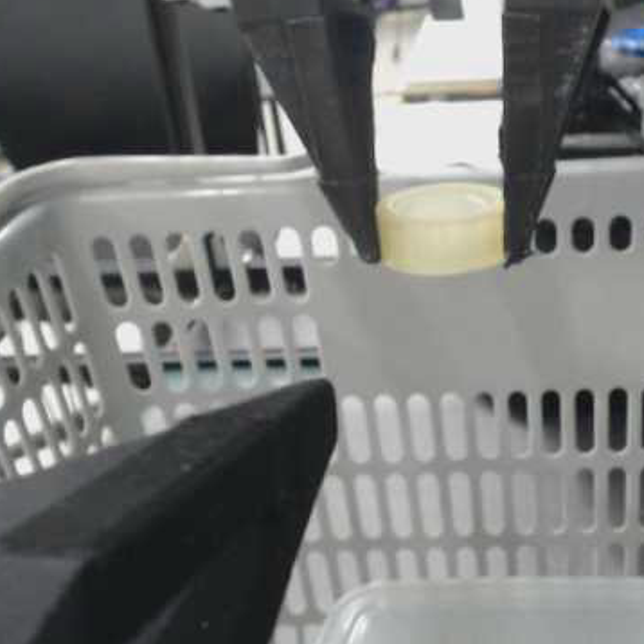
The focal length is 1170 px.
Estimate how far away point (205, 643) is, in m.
0.124
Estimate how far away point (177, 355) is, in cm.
39.2
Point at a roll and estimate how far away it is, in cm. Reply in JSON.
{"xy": [441, 227], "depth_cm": 27.8}
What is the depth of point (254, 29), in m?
0.269
